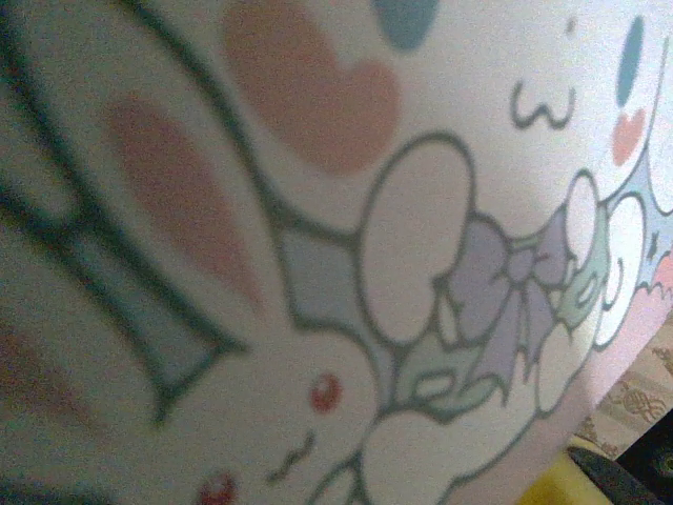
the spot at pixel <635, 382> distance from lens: 20.7 inches
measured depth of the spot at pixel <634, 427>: 20.2 inches
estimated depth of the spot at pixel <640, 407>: 20.3 inches
